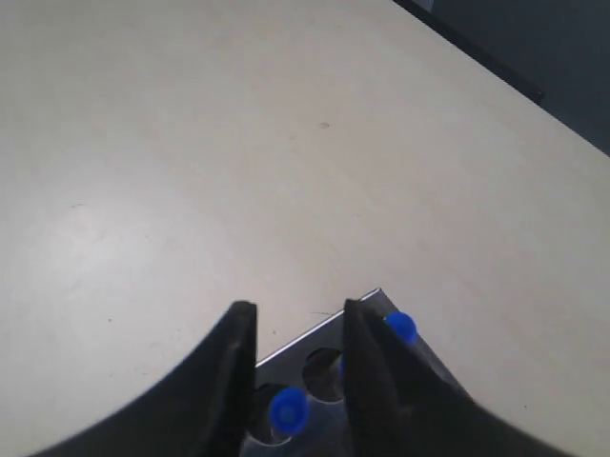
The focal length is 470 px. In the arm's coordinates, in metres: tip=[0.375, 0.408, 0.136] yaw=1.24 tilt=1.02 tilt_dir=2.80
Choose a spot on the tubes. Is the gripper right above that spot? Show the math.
Tubes: pixel (288, 410)
Going straight down, the gripper lands at: (295, 380)
Gap right in the picture: about -0.001 m
Gap up in the picture: about -0.009 m
Picture right, in the arm's axes = (cos(yaw), sin(yaw)) = (cos(1.24), sin(1.24)) = (0.325, 0.946)
Picture up, in the arm's axes = (-sin(yaw), cos(yaw)) = (-0.946, 0.325)
Move = gap right * picture right + gap up * picture up = -0.001 * (0.325, 0.946) + (-0.009) * (-0.946, 0.325) = (0.008, -0.004) m
Goal = tip + move = (0.375, 0.408) + (0.008, -0.004) = (0.383, 0.404) m
Distance to move = sqrt(0.008^2 + (-0.004)^2) = 0.009 m
Lined up (within 0.02 m)? 0.009 < 0.02, so yes
